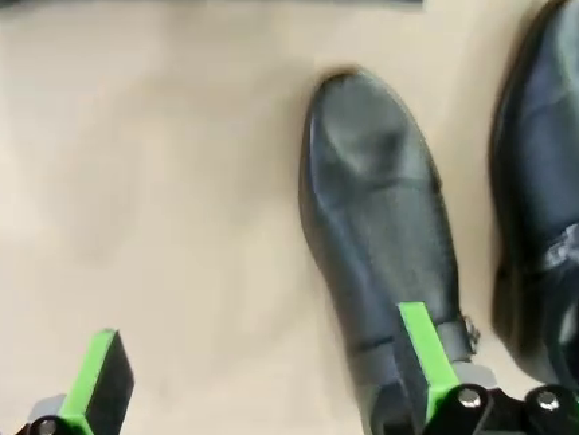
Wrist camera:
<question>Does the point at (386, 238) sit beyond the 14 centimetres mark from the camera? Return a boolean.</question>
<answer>true</answer>
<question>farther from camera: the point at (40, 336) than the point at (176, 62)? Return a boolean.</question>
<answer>true</answer>
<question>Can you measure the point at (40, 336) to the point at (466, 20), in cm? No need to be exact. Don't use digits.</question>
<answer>thirty-five centimetres</answer>
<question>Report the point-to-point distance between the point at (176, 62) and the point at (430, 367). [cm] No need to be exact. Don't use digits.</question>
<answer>twenty-one centimetres</answer>
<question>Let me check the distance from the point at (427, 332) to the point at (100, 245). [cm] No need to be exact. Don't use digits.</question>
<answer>twenty-two centimetres</answer>
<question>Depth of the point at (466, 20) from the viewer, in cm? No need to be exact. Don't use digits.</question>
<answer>twenty-eight centimetres</answer>
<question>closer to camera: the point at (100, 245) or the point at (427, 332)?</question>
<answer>the point at (427, 332)</answer>
